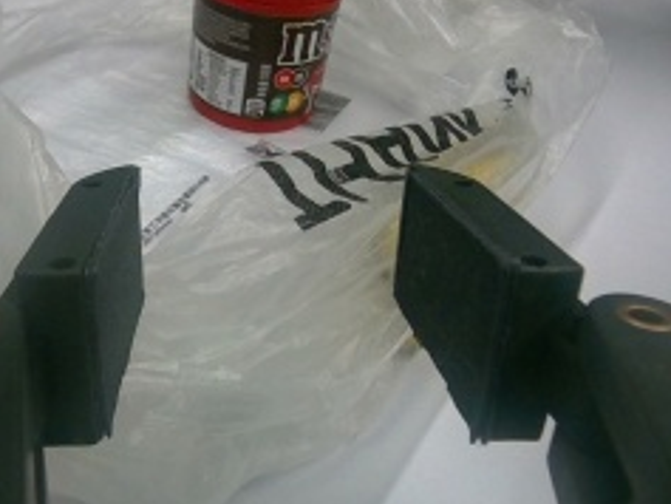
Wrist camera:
pixel (595, 375) distance to camera - 3.0 inches
sensor-to-pixel (525, 239) distance - 3.5 inches
closest to lens, pixel (406, 380) or pixel (519, 324) - Pixel (519, 324)
Euclidean pixel (440, 103)–pixel (525, 239) - 9.1 inches
